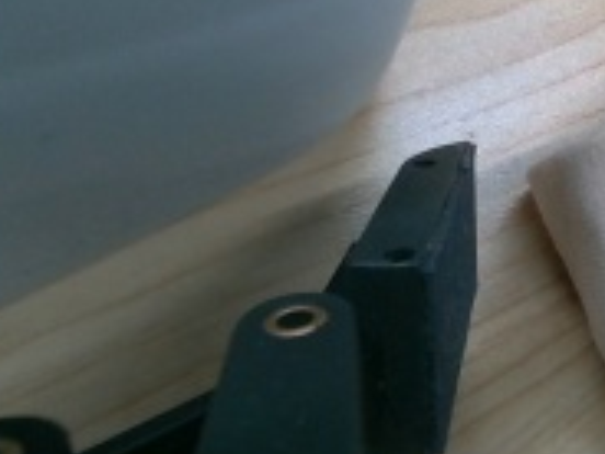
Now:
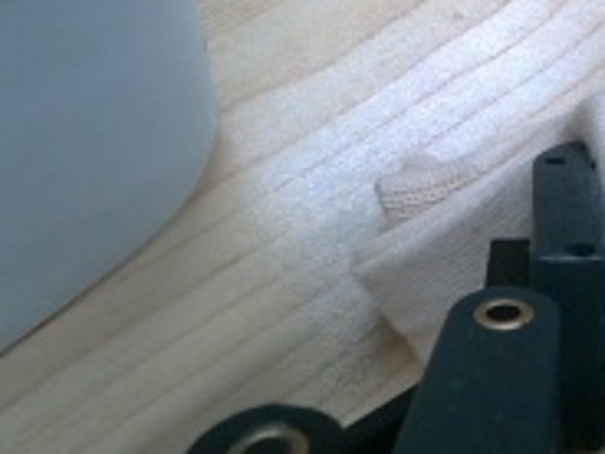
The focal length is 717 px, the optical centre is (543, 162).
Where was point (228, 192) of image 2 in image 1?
[387, 120]
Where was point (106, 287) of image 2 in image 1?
[250, 193]
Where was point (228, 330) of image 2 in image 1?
hidden
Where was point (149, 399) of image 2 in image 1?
hidden
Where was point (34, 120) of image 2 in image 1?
out of view
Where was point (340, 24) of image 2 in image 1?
out of view
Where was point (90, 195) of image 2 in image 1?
[301, 77]
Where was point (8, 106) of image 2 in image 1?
out of view
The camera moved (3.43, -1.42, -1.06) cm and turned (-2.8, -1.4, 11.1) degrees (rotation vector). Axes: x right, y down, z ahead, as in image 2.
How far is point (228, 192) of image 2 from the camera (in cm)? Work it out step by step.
In image 1: (387, 120)
Lens distortion: small
Corrected for the turn = (387, 120) rotated by (2.8, 1.4, -11.1) degrees = (396, 114)
Shift in x = 396 − 228 = 168 px
Pixels from centre = 396 − 543 = -147 px
Depth = (focal length × move right − pixels from centre × move ahead) / shift = (717 × 3.43 − (-147) × (-1.06)) / 168 = (2459.31 − 155.82) / 168 = 2303.49 / 168 = 13.7 cm
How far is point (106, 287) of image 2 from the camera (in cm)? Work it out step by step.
In image 1: (250, 193)
Lens distortion: small
Corrected for the turn = (250, 193) rotated by (2.8, 1.4, -11.1) degrees = (279, 211)
Shift in x = 279 − 106 = 173 px
Pixels from centre = 279 − 543 = -264 px
Depth = (focal length × move right − pixels from centre × move ahead) / shift = (717 × 3.43 − (-264) × (-1.06)) / 173 = (2459.31 − 279.84) / 173 = 2179.47 / 173 = 12.6 cm
